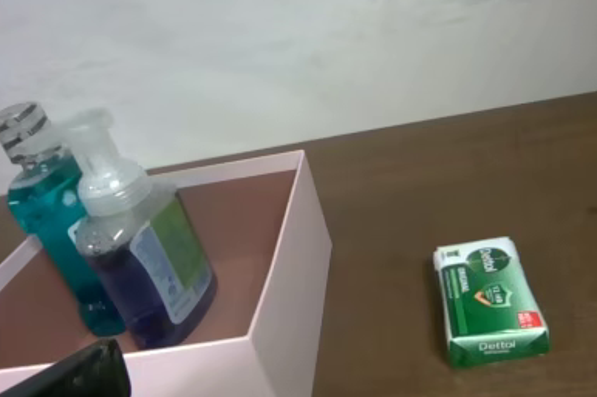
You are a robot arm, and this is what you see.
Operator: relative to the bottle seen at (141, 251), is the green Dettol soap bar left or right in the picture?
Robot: right
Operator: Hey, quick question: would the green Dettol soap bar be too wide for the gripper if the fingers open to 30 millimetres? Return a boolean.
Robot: true
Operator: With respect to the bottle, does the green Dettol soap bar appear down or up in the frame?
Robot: down
